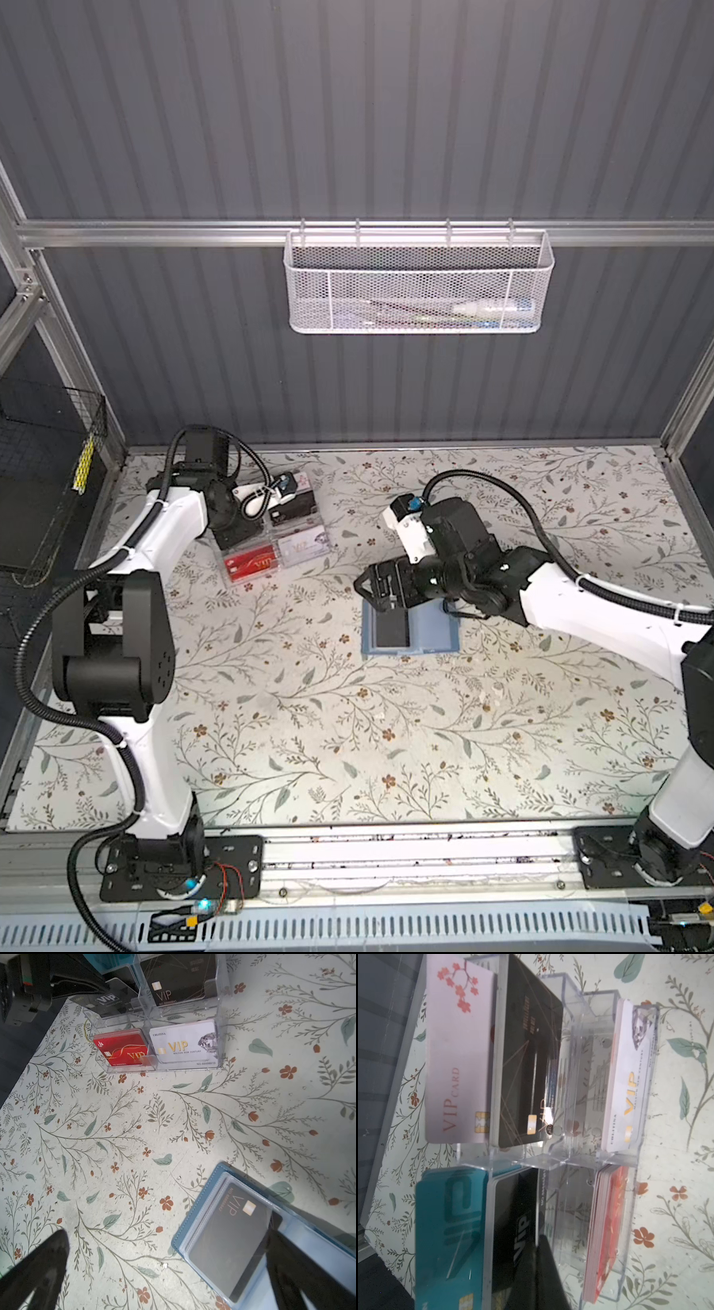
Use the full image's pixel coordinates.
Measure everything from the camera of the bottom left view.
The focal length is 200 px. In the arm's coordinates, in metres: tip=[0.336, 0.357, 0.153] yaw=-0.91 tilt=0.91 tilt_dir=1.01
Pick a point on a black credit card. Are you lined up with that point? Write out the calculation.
Black credit card: pixel (230, 1240)
Where the gripper would land, going straight down: (216, 1224)
Gap right in the image ≈ 0.012 m
Gap up in the image ≈ -0.014 m
Image right, in the arm's axes = (cos(yaw), sin(yaw)) = (cos(-0.91), sin(-0.91)) = (0.614, -0.790)
Image up, in the arm's axes = (-sin(yaw), cos(yaw)) = (0.790, 0.614)
Move = gap right × image right + gap up × image up = 0.012 × (0.614, -0.790) + (-0.014) × (0.790, 0.614) = (-0.004, -0.018) m
Goal = tip + move = (0.336, 0.357) + (-0.004, -0.018) = (0.332, 0.339) m
Distance to move = √((-0.004)² + (-0.018)²) = 0.018 m
Lined up (within 0.02 m)? 0.018 < 0.02, so yes
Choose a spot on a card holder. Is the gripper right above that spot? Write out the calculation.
Card holder: pixel (203, 1200)
Where the gripper would land, going straight down: (216, 1224)
Gap right in the image ≈ -0.013 m
Gap up in the image ≈ 0.022 m
Image right, in the arm's axes = (cos(yaw), sin(yaw)) = (cos(-0.91), sin(-0.91)) = (0.614, -0.790)
Image up, in the arm's axes = (-sin(yaw), cos(yaw)) = (0.790, 0.614)
Move = gap right × image right + gap up × image up = -0.013 × (0.614, -0.790) + 0.022 × (0.790, 0.614) = (0.009, 0.024) m
Goal = tip + move = (0.336, 0.357) + (0.009, 0.024) = (0.345, 0.381) m
Distance to move = √(0.009² + 0.024²) = 0.026 m
Lined up (within 0.02 m)? 0.026 ≥ 0.02, so no
